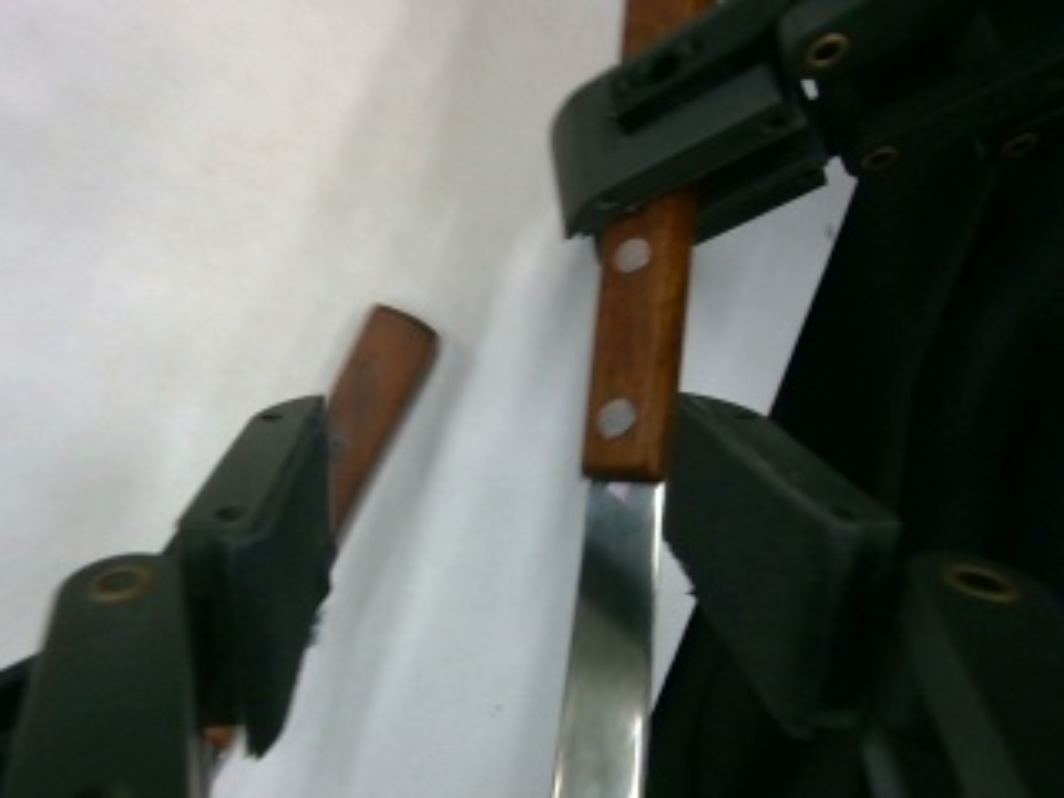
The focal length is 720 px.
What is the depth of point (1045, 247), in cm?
23.2
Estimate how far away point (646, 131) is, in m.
0.118
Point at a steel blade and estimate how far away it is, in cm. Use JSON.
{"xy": [616, 630], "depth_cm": 9.6}
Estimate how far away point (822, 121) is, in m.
0.122
